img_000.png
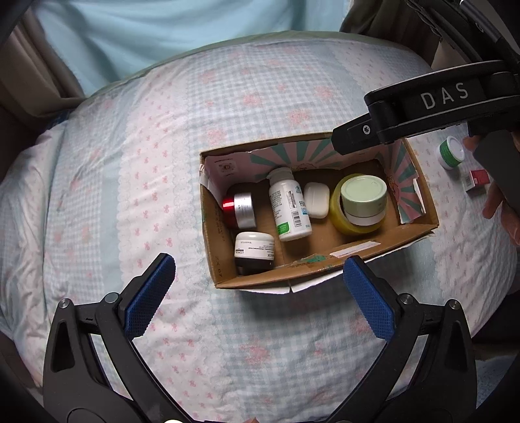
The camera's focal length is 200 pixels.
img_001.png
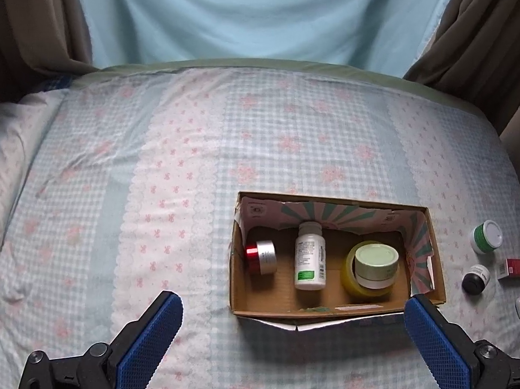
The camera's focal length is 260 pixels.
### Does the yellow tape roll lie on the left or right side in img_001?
Right

